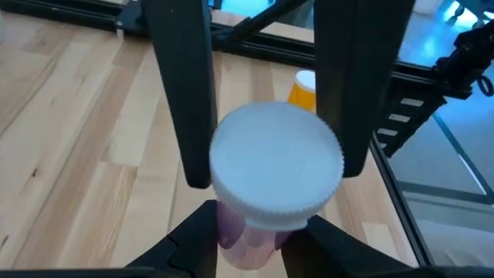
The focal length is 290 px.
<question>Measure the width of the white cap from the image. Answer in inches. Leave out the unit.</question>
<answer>1.0</answer>
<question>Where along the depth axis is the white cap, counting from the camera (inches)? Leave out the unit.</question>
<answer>2.2</answer>
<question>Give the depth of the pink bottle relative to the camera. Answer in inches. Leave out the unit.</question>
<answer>3.2</answer>
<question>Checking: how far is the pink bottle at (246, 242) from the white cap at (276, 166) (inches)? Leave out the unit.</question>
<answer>1.4</answer>
